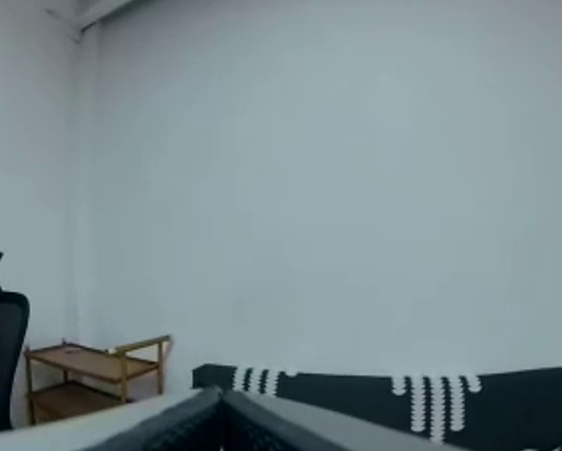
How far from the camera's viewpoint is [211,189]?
129.0 cm

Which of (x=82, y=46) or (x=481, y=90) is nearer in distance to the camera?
(x=481, y=90)

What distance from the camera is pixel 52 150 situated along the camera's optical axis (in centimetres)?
141.4

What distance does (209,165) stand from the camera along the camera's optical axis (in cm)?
131.2

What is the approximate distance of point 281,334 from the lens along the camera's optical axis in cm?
110.4

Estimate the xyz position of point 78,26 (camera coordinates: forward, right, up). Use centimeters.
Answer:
(164.9, -138.1, 148.1)

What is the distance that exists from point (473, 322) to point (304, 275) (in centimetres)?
62.1

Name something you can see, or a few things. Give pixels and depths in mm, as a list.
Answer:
- sofa [439, 400]: 871 mm

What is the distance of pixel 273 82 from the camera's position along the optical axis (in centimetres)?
130.7

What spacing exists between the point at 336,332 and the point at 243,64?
4.135ft

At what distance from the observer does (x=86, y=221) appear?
1.449 m

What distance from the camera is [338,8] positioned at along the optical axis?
1.291 metres

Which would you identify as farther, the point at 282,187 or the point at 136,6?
the point at 136,6

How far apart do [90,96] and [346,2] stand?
156.4 cm

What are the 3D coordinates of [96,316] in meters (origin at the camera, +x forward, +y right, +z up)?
(1.334, -0.956, -0.479)

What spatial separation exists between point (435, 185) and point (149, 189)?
123.9 cm

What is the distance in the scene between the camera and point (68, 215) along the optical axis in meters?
1.470
